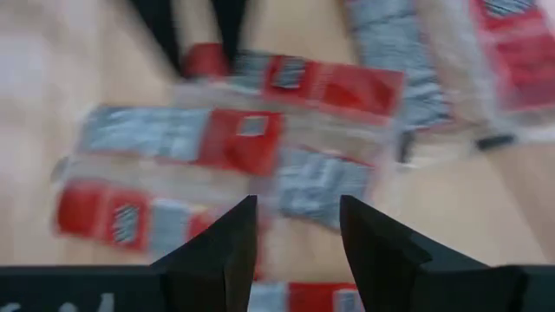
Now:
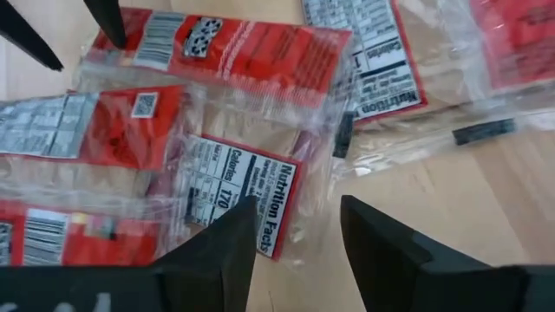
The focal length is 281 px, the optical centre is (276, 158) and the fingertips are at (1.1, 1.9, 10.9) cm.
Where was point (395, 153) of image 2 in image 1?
[433, 156]
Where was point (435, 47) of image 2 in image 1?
[461, 83]
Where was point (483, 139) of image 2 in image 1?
[494, 148]
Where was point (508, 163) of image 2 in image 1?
[514, 165]
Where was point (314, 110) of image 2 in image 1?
[381, 129]
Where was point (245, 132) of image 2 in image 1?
[331, 144]
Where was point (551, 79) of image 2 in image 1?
[544, 107]
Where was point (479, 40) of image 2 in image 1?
[492, 79]
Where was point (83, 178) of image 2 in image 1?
[203, 176]
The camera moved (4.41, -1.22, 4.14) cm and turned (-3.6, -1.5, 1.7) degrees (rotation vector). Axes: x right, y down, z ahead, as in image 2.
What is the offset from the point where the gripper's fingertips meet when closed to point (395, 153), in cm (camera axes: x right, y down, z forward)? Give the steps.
In image 1: (433, 156)
Lens distortion: small
With the camera's turn undone = (433, 156) rotated by (3.6, 1.5, -1.7) degrees = (443, 133)
Disparity in x = 443 - 395 = 48 px
Pixels from centre = 443 - 276 = 167 px
Depth = (focal length · move right - pixels from centre · move ahead) / disparity = (281 · 4.41 - 167 · 4.14) / 48 = (1239.21 - 691.38) / 48 = 547.83 / 48 = 11.4 cm
Right of the camera = (x - centre x) · depth / focal length = (395 - 276) · 11.4 / 281 = 4.8 cm
Down from the camera = (y - centre y) · depth / focal length = (153 - 158) · 11.4 / 281 = -0.2 cm
Offset = (right, down, depth) - fingertips = (4.8, -0.2, 11.4) - (1.1, 1.9, 10.9) = (3.7, -2.1, 0.5) cm
Is that point where the fingertips would close? maybe
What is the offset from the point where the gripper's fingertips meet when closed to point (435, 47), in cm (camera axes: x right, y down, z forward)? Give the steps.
In image 1: (461, 83)
Lens distortion: small
With the camera's turn undone = (461, 83) rotated by (3.6, 1.5, -1.7) degrees = (473, 56)
Disparity in x = 473 - 435 = 38 px
Pixels from centre = 473 - 276 = 197 px
Depth = (focal length · move right - pixels from centre · move ahead) / disparity = (281 · 4.41 - 197 · 4.14) / 38 = (1239.21 - 815.58) / 38 = 423.63 / 38 = 11.1 cm
Right of the camera = (x - centre x) · depth / focal length = (435 - 276) · 11.1 / 281 = 6.3 cm
Down from the camera = (y - centre y) · depth / focal length = (47 - 158) · 11.1 / 281 = -4.4 cm
Offset = (right, down, depth) - fingertips = (6.3, -4.4, 11.1) - (1.1, 1.9, 10.9) = (5.2, -6.3, 0.2) cm
Is that point where the fingertips would close? no
